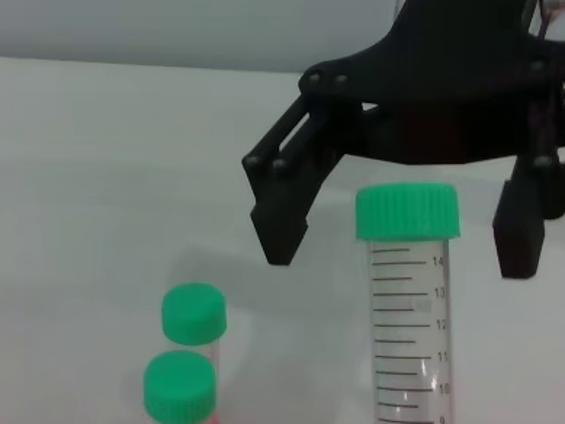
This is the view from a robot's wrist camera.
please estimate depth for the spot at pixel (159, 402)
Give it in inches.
9.5in
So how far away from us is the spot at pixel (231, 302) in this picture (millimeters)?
479mm
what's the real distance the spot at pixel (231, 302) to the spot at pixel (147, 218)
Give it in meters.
0.101m
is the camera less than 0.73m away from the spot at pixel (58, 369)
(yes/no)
yes
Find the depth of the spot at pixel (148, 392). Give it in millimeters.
243mm
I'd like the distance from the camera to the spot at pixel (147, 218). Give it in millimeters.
549mm
